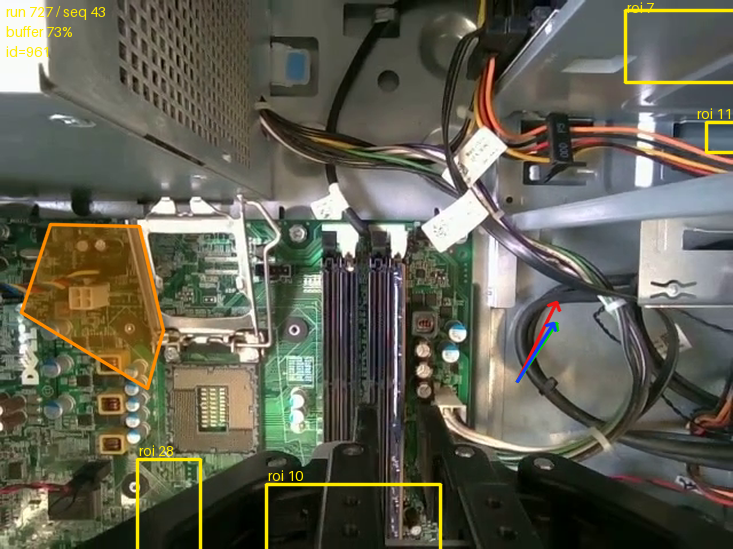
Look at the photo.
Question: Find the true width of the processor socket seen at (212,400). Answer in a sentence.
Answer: Edge to edge, the processor socket seen at (212,400) spans 1.5 inches.

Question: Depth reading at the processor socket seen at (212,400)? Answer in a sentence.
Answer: From the viewpoint of this photo, the processor socket seen at (212,400) is 8.1 inches away.

